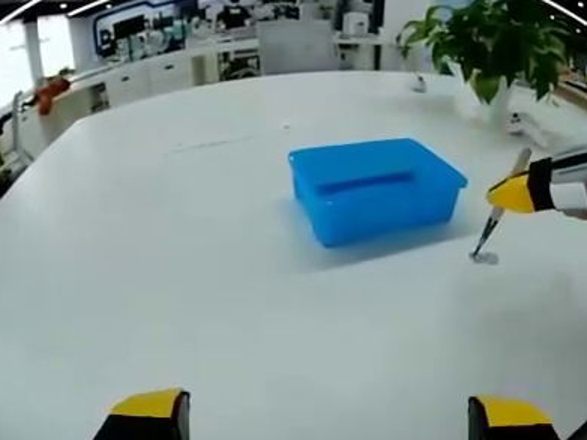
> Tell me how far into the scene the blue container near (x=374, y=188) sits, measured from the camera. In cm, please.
Approx. 38.1 cm.
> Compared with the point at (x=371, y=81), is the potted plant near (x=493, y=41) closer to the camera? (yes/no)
Yes.
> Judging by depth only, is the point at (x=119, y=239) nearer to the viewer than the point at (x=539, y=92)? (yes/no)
Yes.
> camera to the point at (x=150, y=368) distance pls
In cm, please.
Approx. 20.8 cm.
